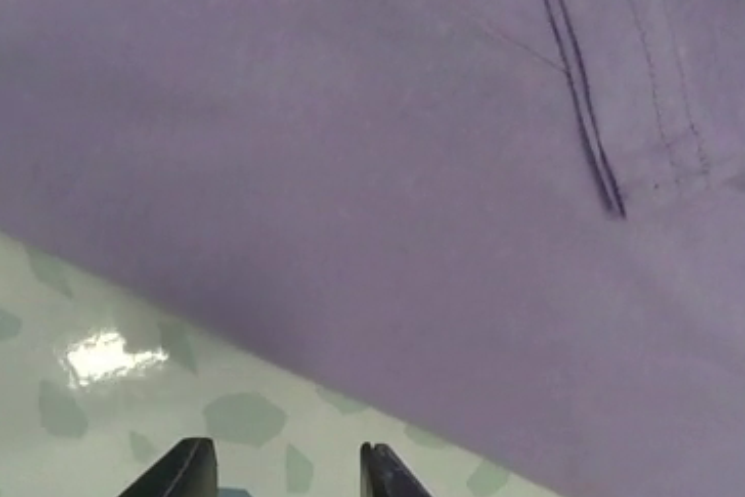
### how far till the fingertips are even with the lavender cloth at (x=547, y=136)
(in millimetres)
Roughly 75 mm ahead of the tips.

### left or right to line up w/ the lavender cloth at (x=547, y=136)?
Looks like right.

